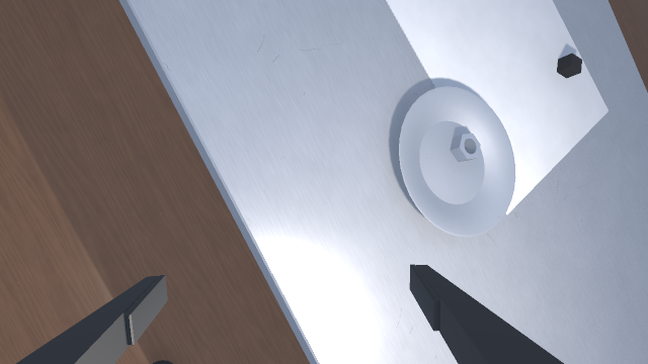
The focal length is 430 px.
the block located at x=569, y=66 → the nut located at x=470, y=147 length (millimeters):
251
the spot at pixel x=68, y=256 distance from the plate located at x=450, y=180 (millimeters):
1038
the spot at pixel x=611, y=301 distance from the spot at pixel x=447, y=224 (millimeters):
351
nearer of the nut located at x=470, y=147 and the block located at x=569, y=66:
nut
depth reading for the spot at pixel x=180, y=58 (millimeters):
412
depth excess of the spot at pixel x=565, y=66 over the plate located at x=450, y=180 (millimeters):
124
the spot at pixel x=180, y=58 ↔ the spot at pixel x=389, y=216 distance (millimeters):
279
